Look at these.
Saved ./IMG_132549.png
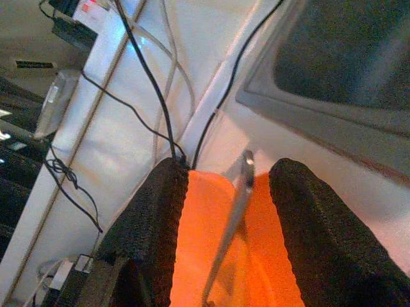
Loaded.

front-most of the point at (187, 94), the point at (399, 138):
The point at (399, 138).
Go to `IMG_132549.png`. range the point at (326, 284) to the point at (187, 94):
43 cm.
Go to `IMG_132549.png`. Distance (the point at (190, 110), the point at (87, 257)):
35 cm.
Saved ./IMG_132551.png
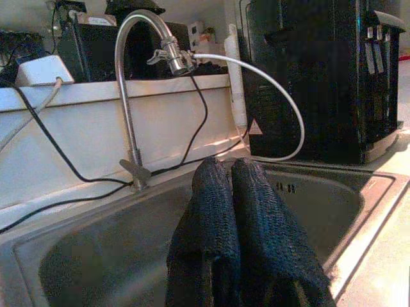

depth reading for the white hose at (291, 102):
47 cm.
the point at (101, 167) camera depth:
56 cm.
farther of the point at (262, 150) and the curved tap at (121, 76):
The point at (262, 150).
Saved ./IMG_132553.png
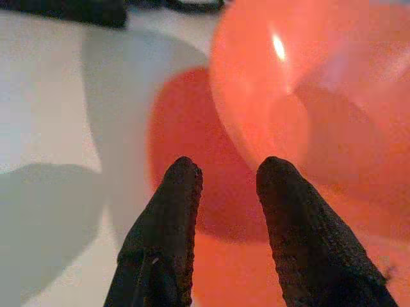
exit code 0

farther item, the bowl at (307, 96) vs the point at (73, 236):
The bowl at (307, 96).
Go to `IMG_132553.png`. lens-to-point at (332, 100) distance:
20 cm.
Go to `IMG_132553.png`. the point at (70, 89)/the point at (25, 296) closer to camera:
The point at (25, 296).
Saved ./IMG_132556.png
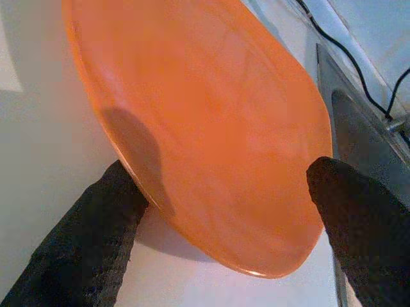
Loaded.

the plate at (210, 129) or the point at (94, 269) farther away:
The plate at (210, 129).
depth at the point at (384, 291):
6 cm.
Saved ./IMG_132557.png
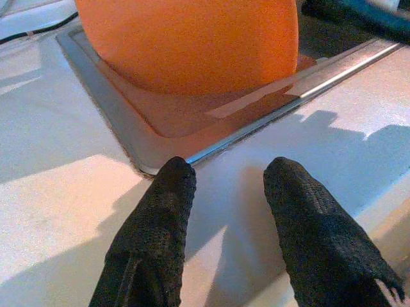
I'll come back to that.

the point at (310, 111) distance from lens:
16 cm.
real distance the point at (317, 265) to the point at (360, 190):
7 cm.
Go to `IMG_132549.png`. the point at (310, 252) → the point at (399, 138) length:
10 cm.
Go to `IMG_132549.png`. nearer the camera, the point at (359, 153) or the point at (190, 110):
The point at (359, 153).
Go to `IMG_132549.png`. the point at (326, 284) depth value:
7 cm.
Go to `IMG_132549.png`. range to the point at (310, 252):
7 cm.
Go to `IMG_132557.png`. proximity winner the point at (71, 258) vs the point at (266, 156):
The point at (71, 258).
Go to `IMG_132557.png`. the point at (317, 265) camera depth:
6 cm.
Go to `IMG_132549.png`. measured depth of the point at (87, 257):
51 cm.
